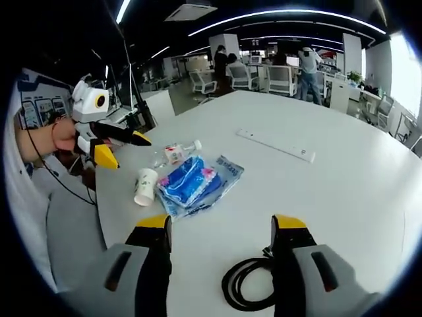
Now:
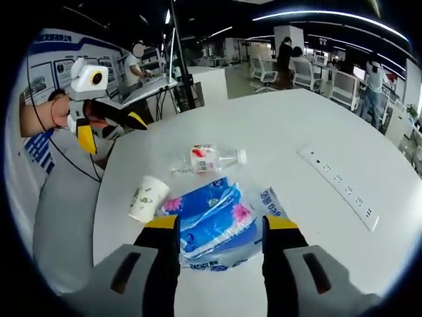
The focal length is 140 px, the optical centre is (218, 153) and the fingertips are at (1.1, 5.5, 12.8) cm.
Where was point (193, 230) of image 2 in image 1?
[181, 189]
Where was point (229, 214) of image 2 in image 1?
[200, 174]
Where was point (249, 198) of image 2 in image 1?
[209, 163]
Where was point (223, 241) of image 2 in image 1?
[202, 190]
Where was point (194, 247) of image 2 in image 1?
[186, 199]
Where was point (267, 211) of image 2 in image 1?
[223, 167]
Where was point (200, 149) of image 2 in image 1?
[170, 146]
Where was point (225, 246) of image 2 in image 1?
[204, 193]
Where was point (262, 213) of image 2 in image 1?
[220, 169]
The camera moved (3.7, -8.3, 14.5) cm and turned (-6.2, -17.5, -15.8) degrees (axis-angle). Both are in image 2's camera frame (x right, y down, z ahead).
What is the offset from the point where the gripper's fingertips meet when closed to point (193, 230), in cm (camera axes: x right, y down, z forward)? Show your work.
Match in image 1: (181, 189)
Lens distortion: too large to triangulate
Depth ≈ 18.8 cm
Right of the camera ≈ -3.9 cm
Down from the camera ≈ 11.7 cm
Offset = (right, down, depth) - fingertips = (-3.9, 11.7, 18.8) - (1.1, 5.5, 12.8) = (-5.0, 6.2, 6.0) cm
Between the fingers? no
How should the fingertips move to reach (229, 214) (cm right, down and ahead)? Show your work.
Match in image 1: (200, 174)
Lens distortion: too large to triangulate
Depth ≈ 20.7 cm
Right of the camera ≈ 1.7 cm
Down from the camera ≈ 9.6 cm
Offset = (right, down, depth) - fingertips = (1.7, 9.6, 20.7) - (1.1, 5.5, 12.8) = (0.6, 4.1, 7.9) cm
Between the fingers? no
